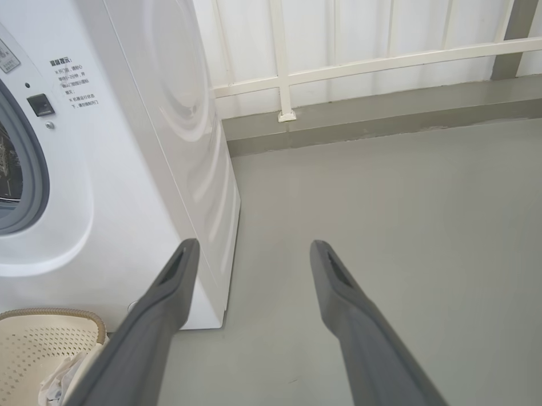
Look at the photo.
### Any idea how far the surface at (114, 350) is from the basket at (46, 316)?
approx. 57.1 cm

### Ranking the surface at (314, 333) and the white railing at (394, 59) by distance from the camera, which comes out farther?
the white railing at (394, 59)

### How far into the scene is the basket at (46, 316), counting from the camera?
approx. 46.4 cm

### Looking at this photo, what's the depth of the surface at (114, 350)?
approx. 5.9 cm

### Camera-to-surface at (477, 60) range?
approx. 109.8 cm

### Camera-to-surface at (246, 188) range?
approx. 91.8 cm

